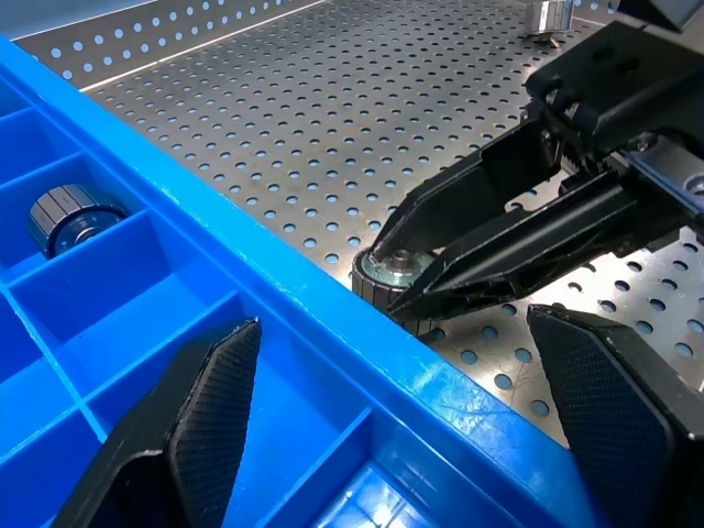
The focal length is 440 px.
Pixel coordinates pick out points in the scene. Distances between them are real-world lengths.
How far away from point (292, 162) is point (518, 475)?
21.0 centimetres

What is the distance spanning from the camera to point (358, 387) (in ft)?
0.36

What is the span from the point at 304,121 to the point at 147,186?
158mm

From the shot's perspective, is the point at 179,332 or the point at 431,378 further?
the point at 179,332

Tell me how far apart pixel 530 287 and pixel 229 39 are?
14.10 inches

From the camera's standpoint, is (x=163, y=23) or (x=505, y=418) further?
(x=163, y=23)

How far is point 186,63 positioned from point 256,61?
5.7 cm

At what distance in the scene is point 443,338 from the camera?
0.556 ft

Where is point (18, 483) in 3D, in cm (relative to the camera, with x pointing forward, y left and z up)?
(10.9, 8.5, -5.5)

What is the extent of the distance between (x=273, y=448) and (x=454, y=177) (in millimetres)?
110

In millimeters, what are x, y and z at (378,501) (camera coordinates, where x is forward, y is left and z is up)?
(124, -7, -68)

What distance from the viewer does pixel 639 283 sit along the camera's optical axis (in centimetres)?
19.3

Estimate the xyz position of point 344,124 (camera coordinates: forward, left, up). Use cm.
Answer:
(27.8, 0.5, 9.1)

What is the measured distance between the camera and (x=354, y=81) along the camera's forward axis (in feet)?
1.04

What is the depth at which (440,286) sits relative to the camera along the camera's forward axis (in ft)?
0.43

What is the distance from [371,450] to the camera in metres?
0.13

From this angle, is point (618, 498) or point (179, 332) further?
point (179, 332)

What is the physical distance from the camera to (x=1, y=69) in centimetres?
20.8

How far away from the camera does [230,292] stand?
0.447 feet

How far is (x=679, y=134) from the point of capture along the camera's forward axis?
109 millimetres

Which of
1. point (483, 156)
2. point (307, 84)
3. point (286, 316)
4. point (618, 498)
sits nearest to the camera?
point (618, 498)

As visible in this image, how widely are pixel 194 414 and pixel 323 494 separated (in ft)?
0.21

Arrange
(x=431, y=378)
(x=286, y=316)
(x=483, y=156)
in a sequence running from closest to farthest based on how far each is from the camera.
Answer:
(x=431, y=378), (x=286, y=316), (x=483, y=156)
